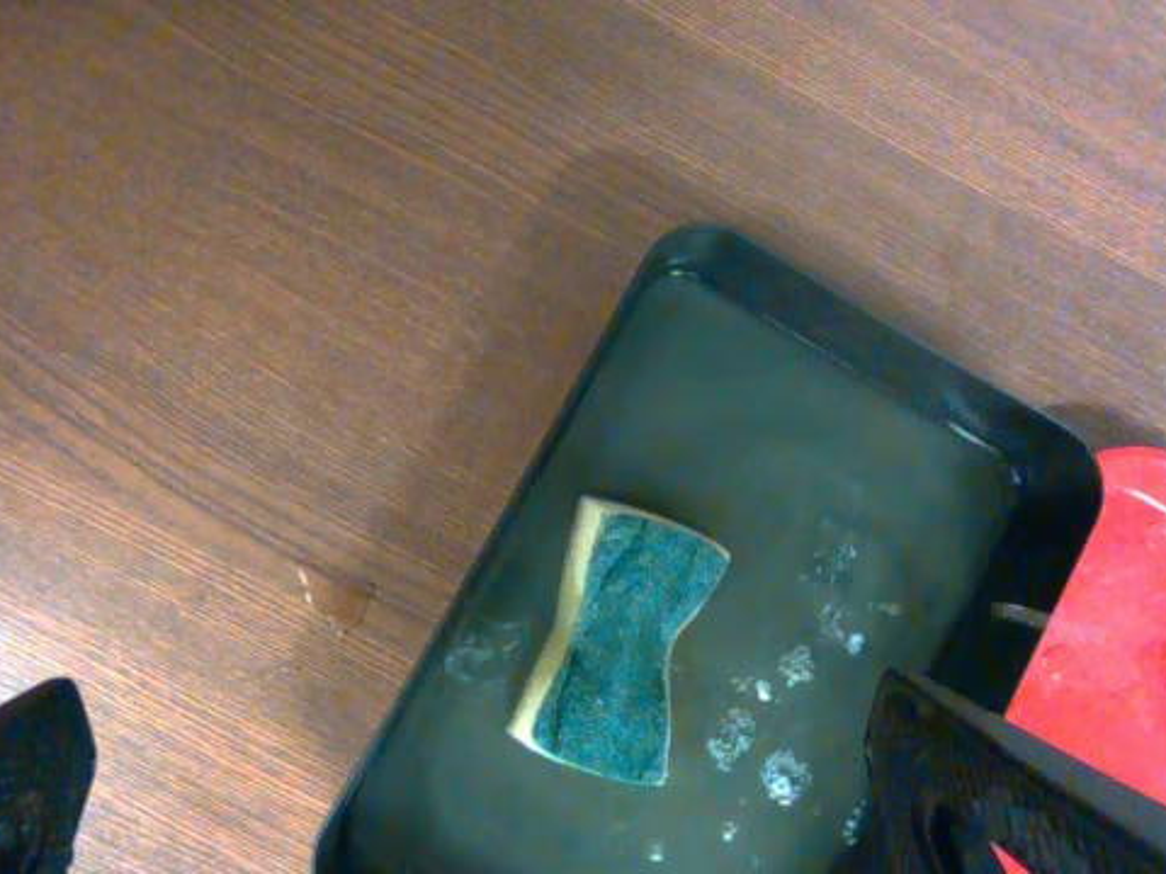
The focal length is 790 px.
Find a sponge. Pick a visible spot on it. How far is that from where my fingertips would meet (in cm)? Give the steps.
Where the fingertips would meet: pixel (479, 717), depth ≈ 9.5 cm
Sponge: pixel (642, 566), depth ≈ 27.7 cm
Forward = object depth - fingertip depth = 27.7 - 9.5 = 18.2 cm
Right of the fingertips ≈ 5.5 cm
Down from the fingertips ≈ 1.1 cm
Straight-line distance = √(forward² + right² + down²) = √(18.2² + 5.5² + 1.1²) = 19.0 cm
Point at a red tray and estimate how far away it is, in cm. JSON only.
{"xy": [1133, 695], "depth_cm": 31.5}
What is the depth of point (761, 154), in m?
0.329
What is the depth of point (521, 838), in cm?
29.2
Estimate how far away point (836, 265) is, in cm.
32.7
